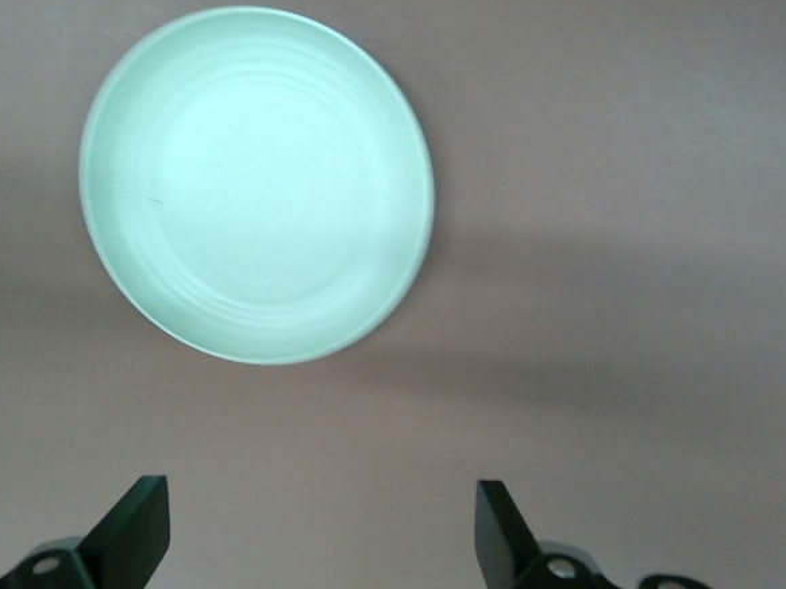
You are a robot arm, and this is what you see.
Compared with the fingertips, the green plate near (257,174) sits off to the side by 0.058 metres left.
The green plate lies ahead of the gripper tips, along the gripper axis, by 0.205 metres.
